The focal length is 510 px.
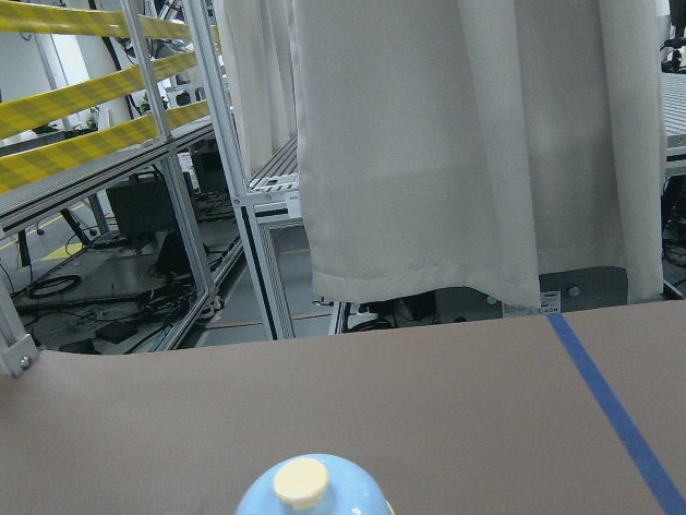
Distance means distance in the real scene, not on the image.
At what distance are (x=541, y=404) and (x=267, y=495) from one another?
6.02 inches

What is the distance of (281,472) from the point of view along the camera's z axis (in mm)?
183

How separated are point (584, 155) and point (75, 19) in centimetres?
156.6

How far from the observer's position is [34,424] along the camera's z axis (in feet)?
1.029

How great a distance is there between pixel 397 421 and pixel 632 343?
14.8cm

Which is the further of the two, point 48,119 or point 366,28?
point 48,119

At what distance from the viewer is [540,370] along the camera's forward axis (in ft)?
0.941

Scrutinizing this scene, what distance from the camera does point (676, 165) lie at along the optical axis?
856 mm

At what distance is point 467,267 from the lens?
0.954 metres

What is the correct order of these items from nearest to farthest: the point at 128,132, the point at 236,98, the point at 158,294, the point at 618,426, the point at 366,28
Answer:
the point at 618,426
the point at 366,28
the point at 236,98
the point at 128,132
the point at 158,294

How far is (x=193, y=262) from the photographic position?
2.262 meters

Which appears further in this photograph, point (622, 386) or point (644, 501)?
point (622, 386)

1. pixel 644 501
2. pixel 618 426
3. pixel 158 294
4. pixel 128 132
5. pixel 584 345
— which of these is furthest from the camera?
pixel 158 294

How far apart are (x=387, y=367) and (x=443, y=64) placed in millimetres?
662

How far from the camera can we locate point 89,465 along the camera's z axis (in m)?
0.273

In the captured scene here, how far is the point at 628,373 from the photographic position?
27.1 centimetres

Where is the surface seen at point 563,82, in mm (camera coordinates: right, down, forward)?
(368, -292, 843)

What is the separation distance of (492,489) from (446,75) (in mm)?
747

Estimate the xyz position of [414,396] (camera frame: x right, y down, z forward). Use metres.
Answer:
(0.040, 0.078, 0.284)

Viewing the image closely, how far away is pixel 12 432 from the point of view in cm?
30.9

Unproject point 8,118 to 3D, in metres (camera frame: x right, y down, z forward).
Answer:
(-0.840, -0.349, 1.268)

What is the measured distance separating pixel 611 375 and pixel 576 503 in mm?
91

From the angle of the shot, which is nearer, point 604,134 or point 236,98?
point 604,134
